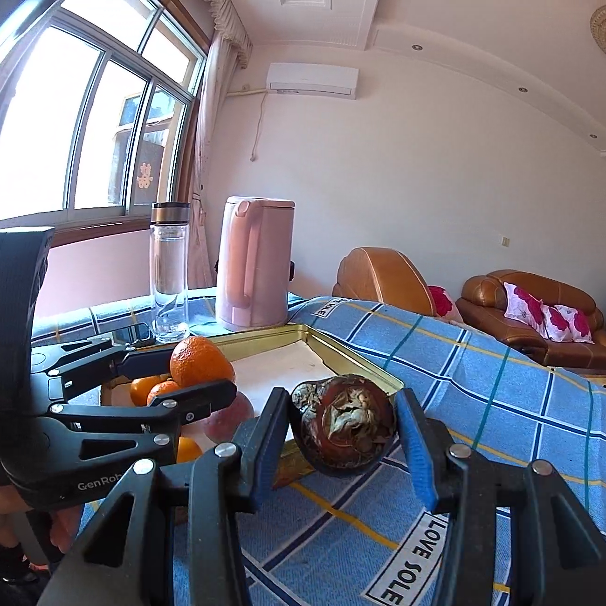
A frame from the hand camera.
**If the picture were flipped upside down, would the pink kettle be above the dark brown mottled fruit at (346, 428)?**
No.

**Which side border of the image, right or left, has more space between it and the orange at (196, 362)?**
Right.

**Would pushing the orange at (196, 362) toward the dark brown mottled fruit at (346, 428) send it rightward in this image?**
Yes.

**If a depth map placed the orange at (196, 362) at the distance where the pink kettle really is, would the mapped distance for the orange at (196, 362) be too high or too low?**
Too high.

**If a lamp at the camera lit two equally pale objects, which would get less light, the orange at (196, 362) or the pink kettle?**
The pink kettle.

